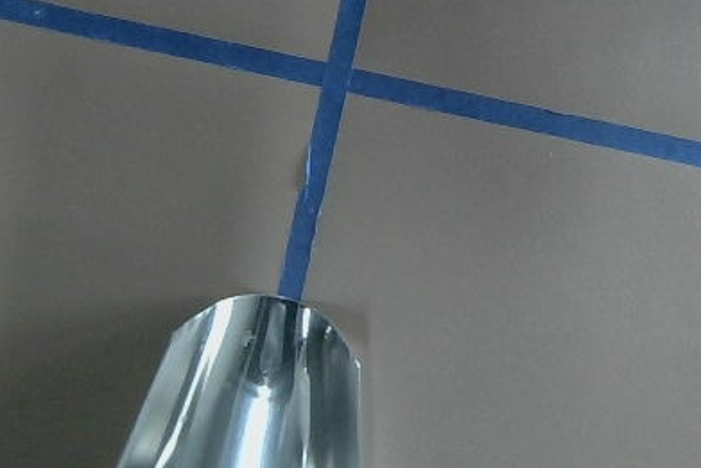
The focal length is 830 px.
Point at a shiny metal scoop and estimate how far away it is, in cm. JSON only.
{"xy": [239, 463], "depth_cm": 30.4}
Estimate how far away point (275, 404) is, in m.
0.31
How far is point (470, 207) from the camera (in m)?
0.33
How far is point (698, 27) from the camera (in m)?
0.34
